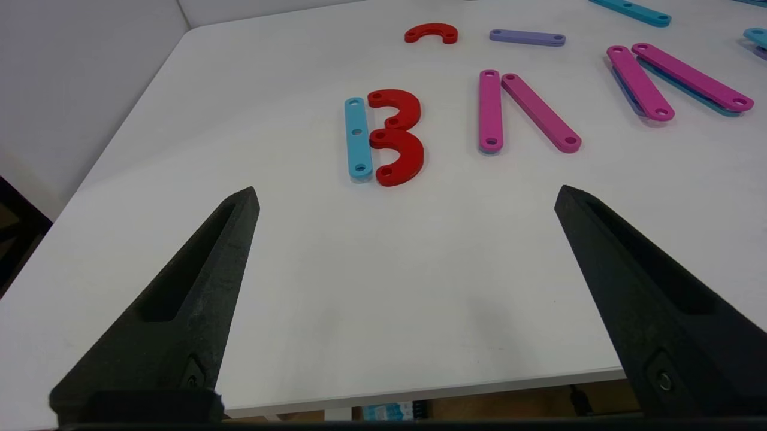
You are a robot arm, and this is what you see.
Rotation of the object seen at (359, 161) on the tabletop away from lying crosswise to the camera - 84°
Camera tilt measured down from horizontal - 48°
